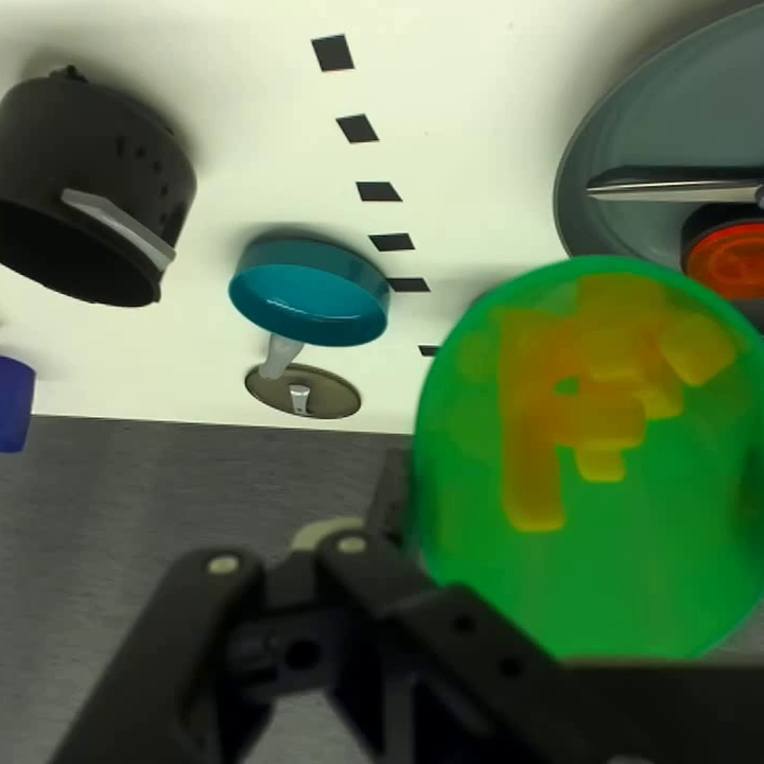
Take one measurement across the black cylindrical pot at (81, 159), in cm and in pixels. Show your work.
True size ≈ 12.1 cm
Opposite edges: (38, 283), (102, 85)
Size in pixels = √((102 - 38)² + (283 - 85)²) = 208 px
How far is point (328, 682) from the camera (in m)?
0.119
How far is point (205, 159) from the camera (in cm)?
45.9
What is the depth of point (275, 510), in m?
1.124
